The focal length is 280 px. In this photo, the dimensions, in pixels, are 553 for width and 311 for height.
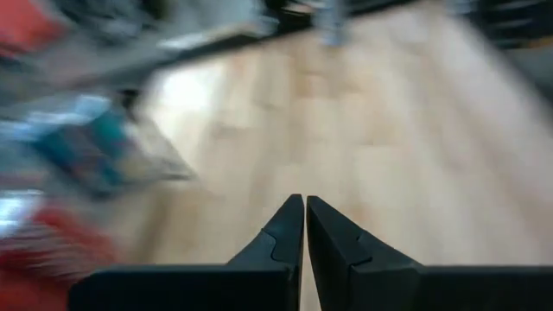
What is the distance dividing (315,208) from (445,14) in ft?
2.227

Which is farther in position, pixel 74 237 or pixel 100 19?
pixel 100 19

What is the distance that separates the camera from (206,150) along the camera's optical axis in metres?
0.507

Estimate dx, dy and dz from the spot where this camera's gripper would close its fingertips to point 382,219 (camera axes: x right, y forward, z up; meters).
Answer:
(0.110, 0.216, -0.053)

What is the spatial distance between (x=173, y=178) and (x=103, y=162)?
0.130 meters

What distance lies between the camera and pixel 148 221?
14.63 inches

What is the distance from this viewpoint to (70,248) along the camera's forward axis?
0.272 metres

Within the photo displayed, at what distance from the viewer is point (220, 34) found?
84.1 centimetres

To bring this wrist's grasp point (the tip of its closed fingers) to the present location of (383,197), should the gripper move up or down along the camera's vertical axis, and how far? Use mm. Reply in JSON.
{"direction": "down", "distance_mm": 29}

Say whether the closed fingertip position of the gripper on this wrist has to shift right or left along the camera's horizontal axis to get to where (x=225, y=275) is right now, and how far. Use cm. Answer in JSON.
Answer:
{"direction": "left", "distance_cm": 1.7}

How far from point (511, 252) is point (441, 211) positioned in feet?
0.228

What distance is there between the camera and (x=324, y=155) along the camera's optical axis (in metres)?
0.418

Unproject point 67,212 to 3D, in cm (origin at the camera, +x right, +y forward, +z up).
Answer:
(-21.2, 27.8, -5.5)

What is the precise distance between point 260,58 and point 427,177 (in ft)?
1.613

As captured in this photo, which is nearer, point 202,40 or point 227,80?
point 227,80

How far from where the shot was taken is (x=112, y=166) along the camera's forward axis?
1.199 ft

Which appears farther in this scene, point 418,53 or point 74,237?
point 418,53

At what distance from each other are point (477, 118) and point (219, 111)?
0.445m

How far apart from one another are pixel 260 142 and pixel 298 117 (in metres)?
0.081

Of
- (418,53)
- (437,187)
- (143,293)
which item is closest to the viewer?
(143,293)

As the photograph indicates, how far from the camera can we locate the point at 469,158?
0.345m

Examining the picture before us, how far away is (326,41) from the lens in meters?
0.609

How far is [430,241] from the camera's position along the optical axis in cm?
29.4

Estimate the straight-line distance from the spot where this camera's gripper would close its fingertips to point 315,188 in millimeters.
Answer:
277

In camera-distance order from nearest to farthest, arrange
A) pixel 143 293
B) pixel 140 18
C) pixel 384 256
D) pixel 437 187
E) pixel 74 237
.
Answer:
pixel 143 293 < pixel 384 256 < pixel 74 237 < pixel 437 187 < pixel 140 18

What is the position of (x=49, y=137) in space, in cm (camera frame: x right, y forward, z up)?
(-27.5, 33.3, 2.4)

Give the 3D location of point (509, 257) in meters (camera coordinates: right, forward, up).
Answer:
(0.219, 0.264, -0.095)
